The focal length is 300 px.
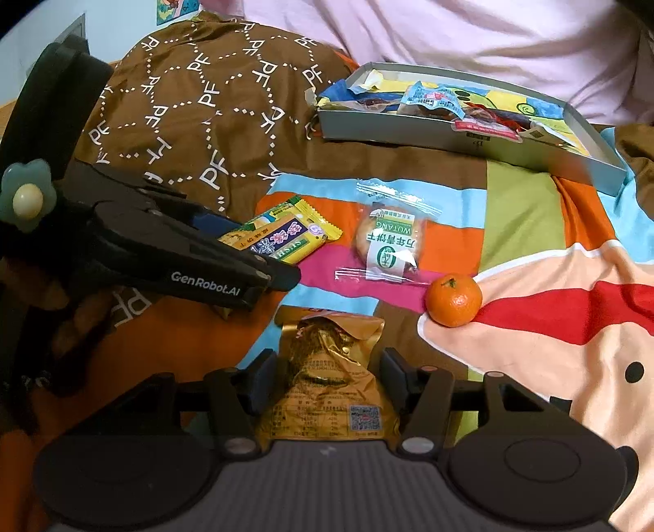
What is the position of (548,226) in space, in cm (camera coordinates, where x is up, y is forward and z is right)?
(4.6, 19.7, 17.9)

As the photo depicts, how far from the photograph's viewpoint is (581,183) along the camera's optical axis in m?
0.22

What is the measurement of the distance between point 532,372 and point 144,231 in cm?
20.8

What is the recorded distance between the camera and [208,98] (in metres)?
0.29

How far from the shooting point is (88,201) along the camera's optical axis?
3.54 inches

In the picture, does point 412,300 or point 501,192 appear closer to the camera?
point 412,300

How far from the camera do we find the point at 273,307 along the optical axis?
19.0cm

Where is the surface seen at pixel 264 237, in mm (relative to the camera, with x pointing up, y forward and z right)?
(33, 210, -46)

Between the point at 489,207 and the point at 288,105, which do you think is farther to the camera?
the point at 288,105

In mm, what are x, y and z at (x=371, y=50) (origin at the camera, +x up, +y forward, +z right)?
(390, 395, 70)

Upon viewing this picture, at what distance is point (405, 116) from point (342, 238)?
142 millimetres

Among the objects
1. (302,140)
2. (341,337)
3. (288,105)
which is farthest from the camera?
(302,140)

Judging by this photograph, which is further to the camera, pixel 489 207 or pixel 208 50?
pixel 208 50

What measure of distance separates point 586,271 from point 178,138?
0.40 metres

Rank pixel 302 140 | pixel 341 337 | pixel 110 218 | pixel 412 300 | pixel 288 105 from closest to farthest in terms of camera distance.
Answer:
1. pixel 110 218
2. pixel 341 337
3. pixel 412 300
4. pixel 288 105
5. pixel 302 140

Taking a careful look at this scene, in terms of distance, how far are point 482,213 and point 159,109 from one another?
361 mm

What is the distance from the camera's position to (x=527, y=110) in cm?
33.8

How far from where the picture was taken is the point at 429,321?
189 mm

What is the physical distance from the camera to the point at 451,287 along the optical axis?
175 mm

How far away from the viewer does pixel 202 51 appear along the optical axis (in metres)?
0.29

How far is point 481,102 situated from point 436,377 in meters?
0.44

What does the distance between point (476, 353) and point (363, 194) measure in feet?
0.50

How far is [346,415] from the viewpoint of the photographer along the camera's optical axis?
10.7 centimetres
